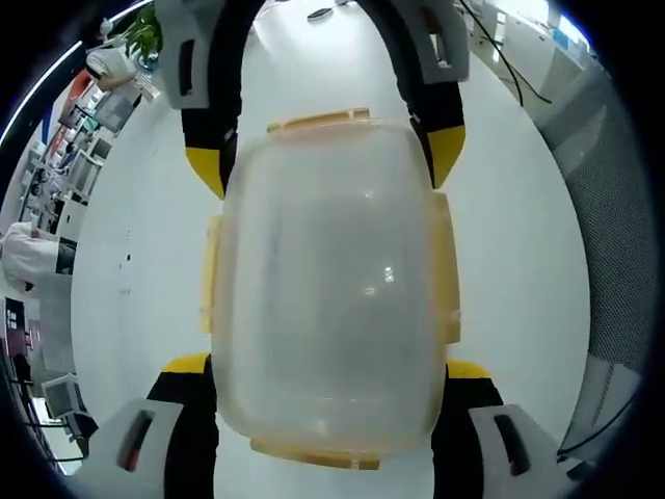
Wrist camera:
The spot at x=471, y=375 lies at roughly 7.2 centimeters from the camera.
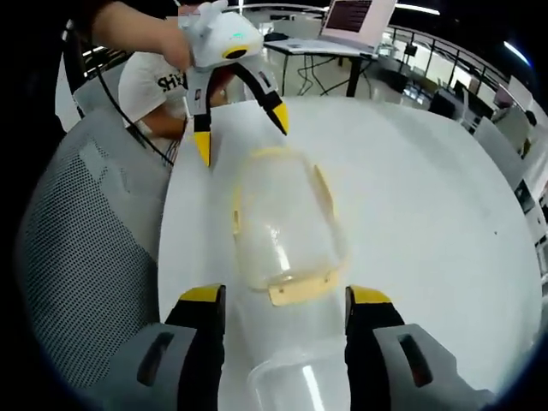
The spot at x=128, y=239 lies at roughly 16.3 centimeters from the camera.
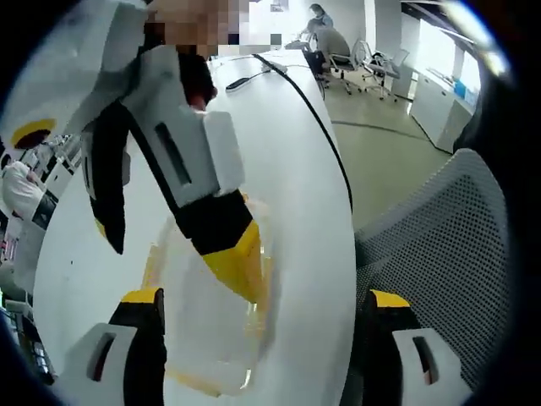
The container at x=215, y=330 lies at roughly 16.4 centimeters from the camera.
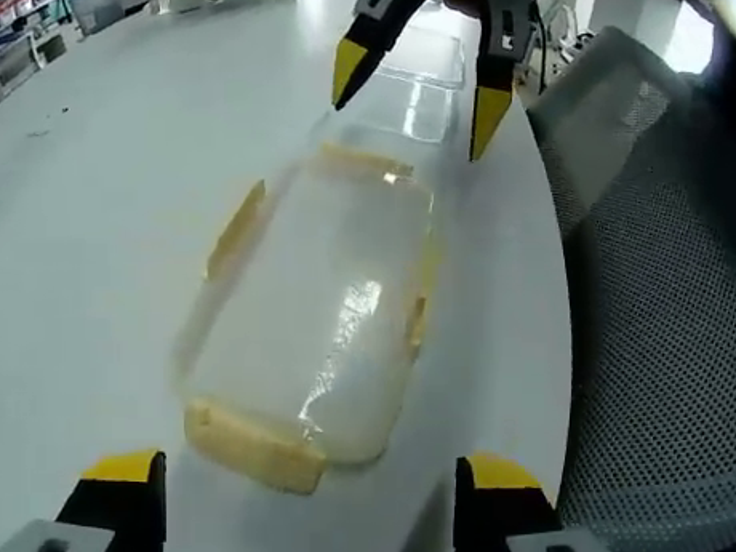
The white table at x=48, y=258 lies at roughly 16.6 centimeters from the camera.
